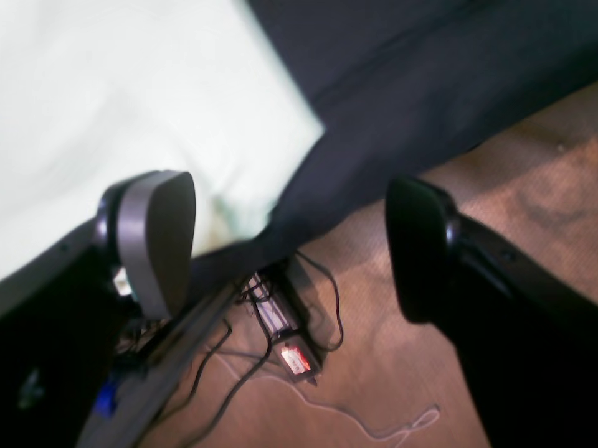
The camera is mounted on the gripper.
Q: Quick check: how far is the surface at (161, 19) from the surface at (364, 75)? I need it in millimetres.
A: about 100 millimetres
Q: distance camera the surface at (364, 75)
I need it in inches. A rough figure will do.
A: about 6 inches
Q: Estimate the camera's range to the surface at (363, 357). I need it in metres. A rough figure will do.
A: about 1.01 metres
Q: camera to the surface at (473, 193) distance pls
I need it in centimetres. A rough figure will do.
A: about 83 centimetres
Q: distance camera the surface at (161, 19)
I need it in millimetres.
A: about 160 millimetres
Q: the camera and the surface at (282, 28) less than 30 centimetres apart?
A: yes
